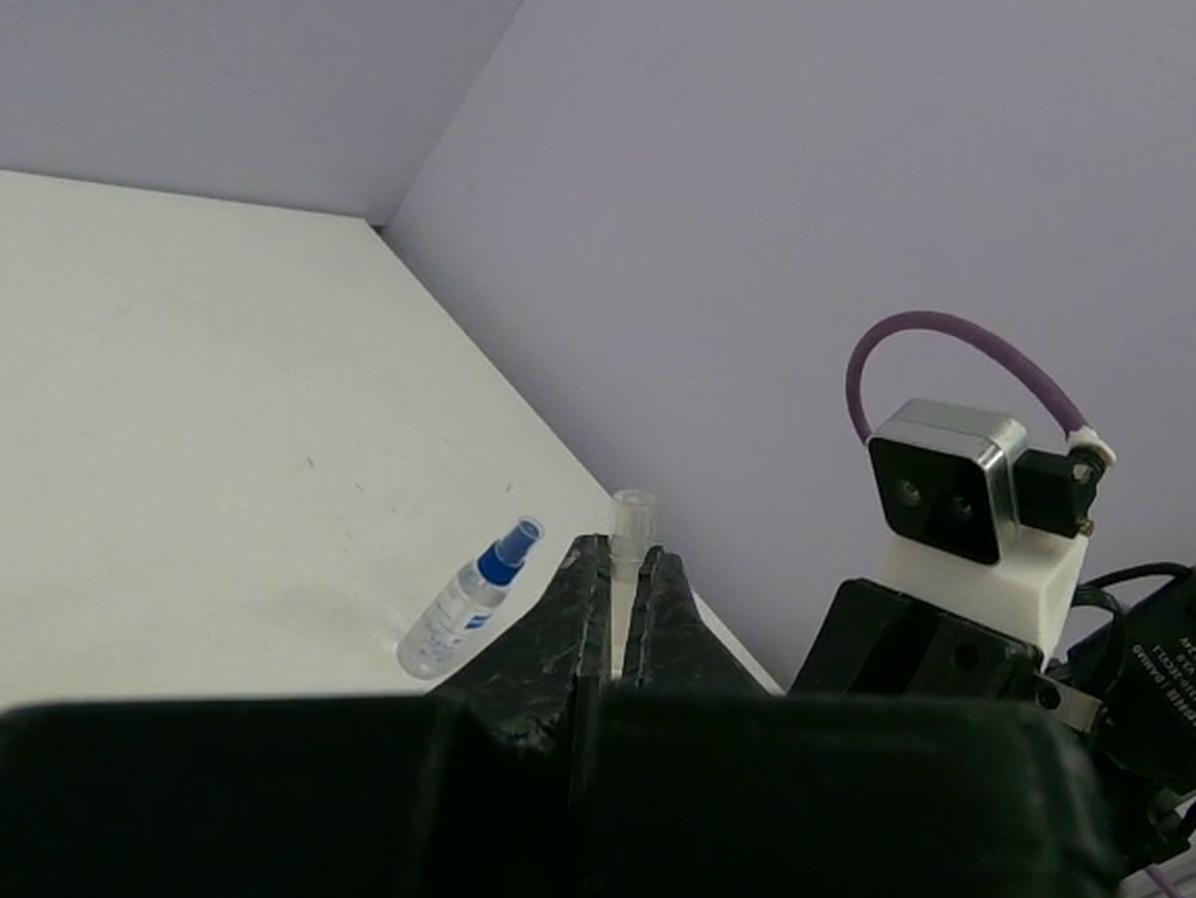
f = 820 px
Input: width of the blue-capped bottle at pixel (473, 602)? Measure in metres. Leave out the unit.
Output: 0.031
